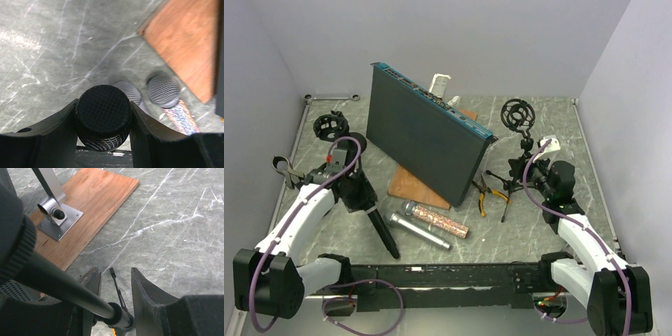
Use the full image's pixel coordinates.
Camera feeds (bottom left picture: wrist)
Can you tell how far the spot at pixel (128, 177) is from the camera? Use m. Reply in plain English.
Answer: The camera sees the spot at pixel (128, 177) at a depth of 0.441 meters.
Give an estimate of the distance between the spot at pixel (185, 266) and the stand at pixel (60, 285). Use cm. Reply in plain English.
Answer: The distance of the spot at pixel (185, 266) from the stand at pixel (60, 285) is about 28.6 centimeters.
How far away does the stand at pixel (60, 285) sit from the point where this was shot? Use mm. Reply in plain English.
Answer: The stand at pixel (60, 285) has a depth from the camera of 57 millimeters.
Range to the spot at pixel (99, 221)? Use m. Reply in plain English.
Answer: Relative to the camera, the spot at pixel (99, 221) sits at a depth of 0.386 meters.
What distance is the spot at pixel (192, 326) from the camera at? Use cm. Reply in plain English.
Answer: The distance between the lens and the spot at pixel (192, 326) is 2.9 centimeters.
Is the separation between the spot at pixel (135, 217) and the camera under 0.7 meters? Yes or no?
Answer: Yes
